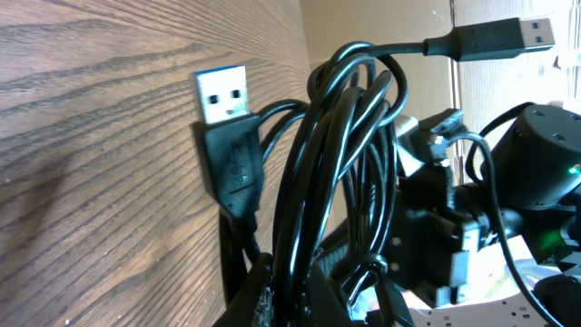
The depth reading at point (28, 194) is 10.6 cm.
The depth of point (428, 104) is 91.4 cm.
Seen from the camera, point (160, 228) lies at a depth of 17.3 cm.
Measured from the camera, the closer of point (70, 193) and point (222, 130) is point (222, 130).
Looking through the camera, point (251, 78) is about 36.5 cm away.
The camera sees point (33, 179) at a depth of 10.9 cm.
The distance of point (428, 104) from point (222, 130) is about 95.6 cm.
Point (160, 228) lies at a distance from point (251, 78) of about 24.1 cm.
